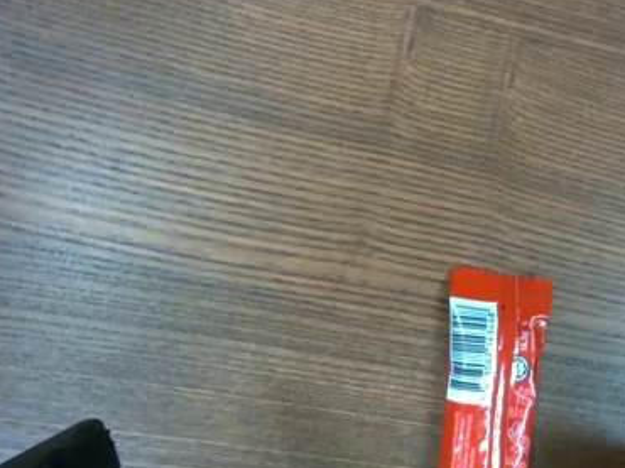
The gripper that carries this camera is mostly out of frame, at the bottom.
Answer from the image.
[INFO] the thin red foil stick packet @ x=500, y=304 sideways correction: 36 mm to the right
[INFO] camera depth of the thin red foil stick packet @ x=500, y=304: 178 mm
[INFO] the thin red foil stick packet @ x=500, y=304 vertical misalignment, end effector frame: 20 mm down
